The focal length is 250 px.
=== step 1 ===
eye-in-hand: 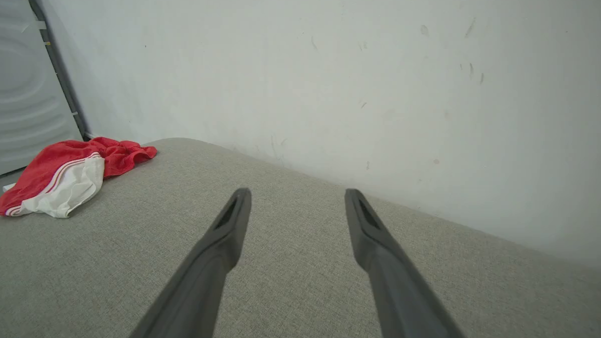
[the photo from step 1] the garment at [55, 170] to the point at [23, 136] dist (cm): 128
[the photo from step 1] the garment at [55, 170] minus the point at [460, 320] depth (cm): 18
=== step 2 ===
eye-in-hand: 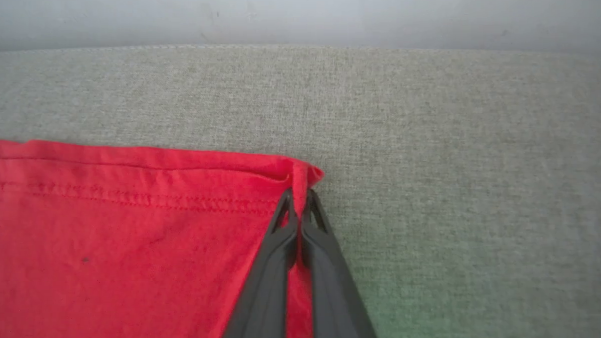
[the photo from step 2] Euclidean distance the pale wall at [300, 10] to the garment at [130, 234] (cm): 21
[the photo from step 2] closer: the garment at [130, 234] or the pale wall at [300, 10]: garment
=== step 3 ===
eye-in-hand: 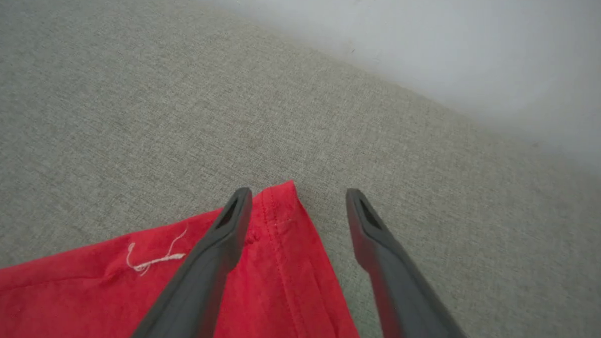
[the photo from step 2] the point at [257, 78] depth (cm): 16
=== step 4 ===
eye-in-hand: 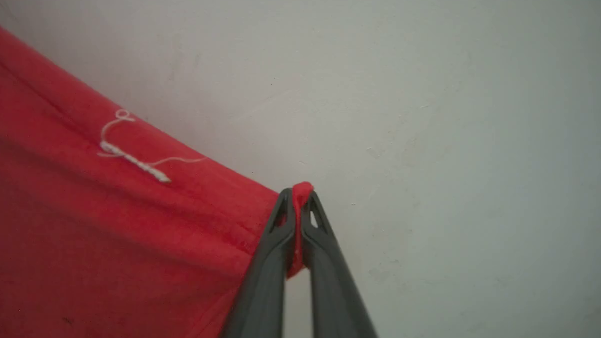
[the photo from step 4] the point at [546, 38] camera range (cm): 19
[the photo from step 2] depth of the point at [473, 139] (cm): 14
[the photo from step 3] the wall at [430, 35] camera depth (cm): 27
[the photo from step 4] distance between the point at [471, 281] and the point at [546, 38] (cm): 25
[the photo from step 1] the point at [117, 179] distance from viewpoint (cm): 43
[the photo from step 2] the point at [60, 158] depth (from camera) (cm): 15
